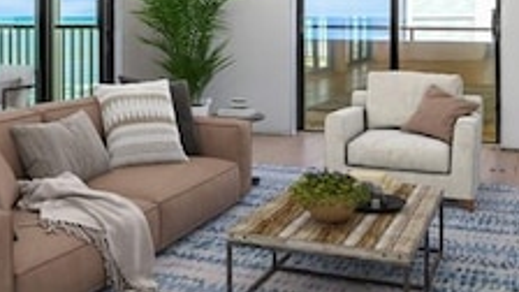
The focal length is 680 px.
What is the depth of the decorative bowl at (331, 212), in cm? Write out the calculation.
Opposite edges: (305, 209), (357, 209)
True span ≈ 21.6 cm
Span in pixels = 357 - 305 = 52 px
Depth = focal length × true span / span in pixels = 680 × 21.6 / 52 = 282.5 cm
